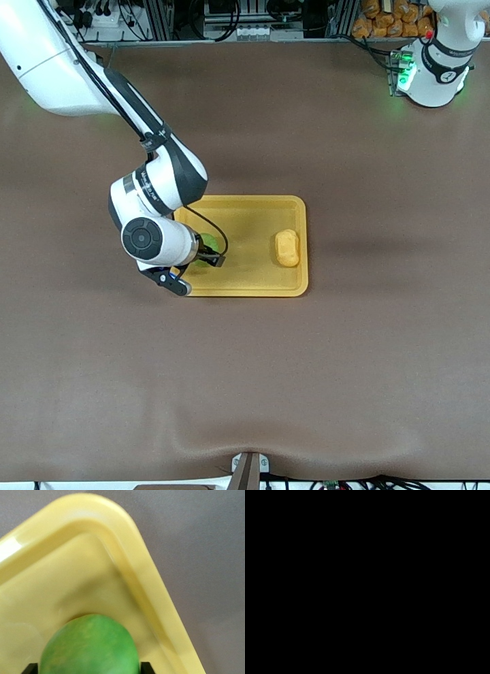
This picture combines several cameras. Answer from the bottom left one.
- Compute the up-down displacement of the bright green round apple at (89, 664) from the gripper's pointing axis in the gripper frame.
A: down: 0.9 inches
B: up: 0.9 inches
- B
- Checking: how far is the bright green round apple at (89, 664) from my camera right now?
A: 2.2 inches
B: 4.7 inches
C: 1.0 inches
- B
